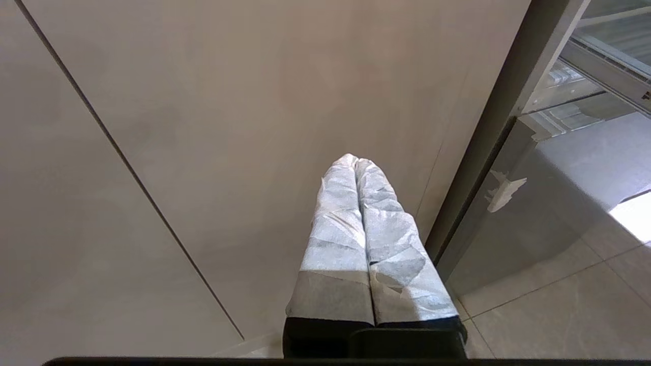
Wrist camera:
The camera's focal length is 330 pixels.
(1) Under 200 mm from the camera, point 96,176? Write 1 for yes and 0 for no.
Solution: 0
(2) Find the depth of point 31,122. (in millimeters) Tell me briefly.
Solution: Looks like 281 mm.
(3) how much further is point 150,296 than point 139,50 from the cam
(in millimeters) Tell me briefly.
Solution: About 256 mm further away.
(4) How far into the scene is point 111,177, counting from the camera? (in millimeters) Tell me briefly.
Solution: Looks like 349 mm.
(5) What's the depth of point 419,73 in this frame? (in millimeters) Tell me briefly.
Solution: About 406 mm.
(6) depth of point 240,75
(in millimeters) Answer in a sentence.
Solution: I'd estimate 323 mm.
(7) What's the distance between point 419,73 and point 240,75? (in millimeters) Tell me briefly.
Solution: Approximately 218 mm.
